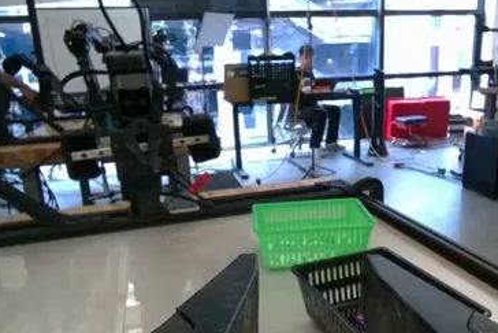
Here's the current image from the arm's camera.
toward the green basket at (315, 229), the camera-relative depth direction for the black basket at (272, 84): closer
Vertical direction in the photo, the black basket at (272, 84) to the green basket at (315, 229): down.
